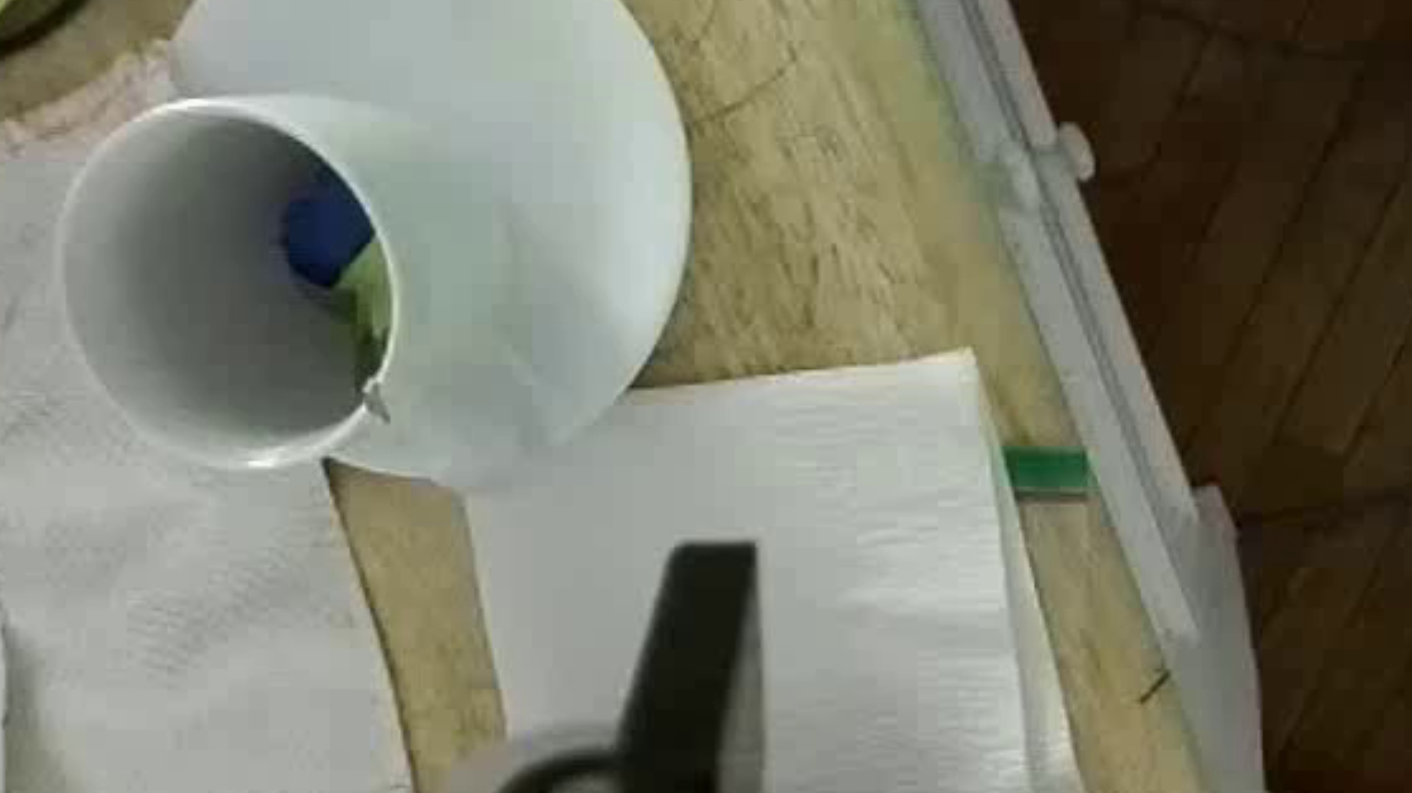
What's the actual width across the white mug (centimeters)? Roughly is fine. Number only.
Answer:
12
